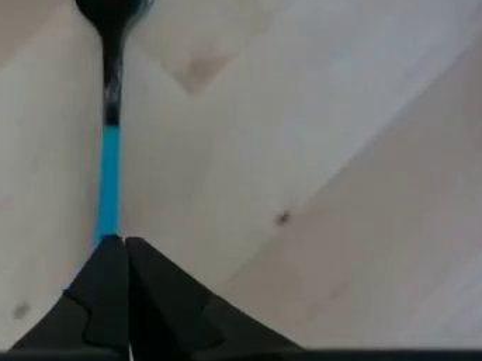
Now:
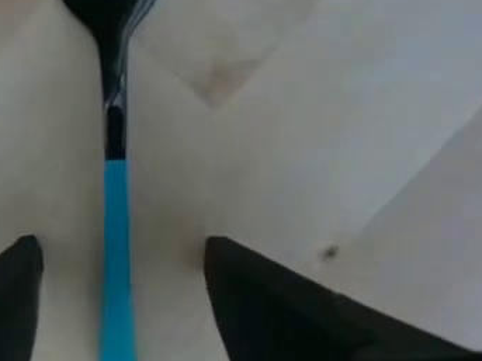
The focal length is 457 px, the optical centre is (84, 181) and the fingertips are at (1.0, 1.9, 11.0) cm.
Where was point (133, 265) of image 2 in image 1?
[122, 223]
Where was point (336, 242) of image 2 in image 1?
[288, 208]
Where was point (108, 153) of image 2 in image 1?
[105, 124]
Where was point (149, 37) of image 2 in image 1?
[145, 37]
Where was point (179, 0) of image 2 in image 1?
[169, 8]
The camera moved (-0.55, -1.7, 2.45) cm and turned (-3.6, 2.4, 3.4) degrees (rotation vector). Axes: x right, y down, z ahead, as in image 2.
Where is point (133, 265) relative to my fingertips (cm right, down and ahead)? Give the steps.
Match in image 1: (122, 223)
Lens distortion: small
Corrected for the turn = (122, 223) rotated by (3.6, -2.4, -3.4) degrees = (104, 192)
Shift in y = 192 - 265 = -73 px
Pixels from centre = 192 - 181 = 11 px
Depth = (focal length × move down - pixels from centre × move ahead) / shift = (457 × (-1.7) - 11 × 2.45) / (-73) = (-776.9 - 26.95) / (-73) = -803.85 / (-73) = 11.0 cm
Right of the camera = (x - centre x) × depth / focal length = (133 - 84) × 11.0 / 457 = 1.2 cm
Down from the camera = (y - centre y) × depth / focal length = (265 - 181) × 11.0 / 457 = 2.0 cm
Offset = (right, down, depth) - fingertips = (1.2, 2.0, 11.0) - (1.0, 1.9, 11.0) = (0.2, 0.1, 0.0) cm
Would closing now pinch that exact spot? yes
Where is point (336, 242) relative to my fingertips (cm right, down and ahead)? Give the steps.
Match in image 1: (288, 208)
Lens distortion: small
Corrected for the turn = (288, 208) rotated by (3.6, -2.4, -3.4) degrees = (266, 168)
Shift in y = 168 - 242 = -74 px
Pixels from centre = 168 - 181 = -13 px
Depth = (focal length × move down - pixels from centre × move ahead) / shift = (457 × (-1.7) - (-13) × 2.45) / (-74) = (-776.9 - (-31.85)) / (-74) = -745.05 / (-74) = 10.1 cm
Right of the camera = (x - centre x) × depth / focal length = (336 - 84) × 10.1 / 457 = 5.6 cm
Down from the camera = (y - centre y) × depth / focal length = (242 - 181) × 10.1 / 457 = 1.3 cm
Offset = (right, down, depth) - fingertips = (5.6, 1.3, 10.1) - (1.0, 1.9, 11.0) = (4.6, -0.6, -0.9) cm
Would closing now pinch that exact spot? maybe
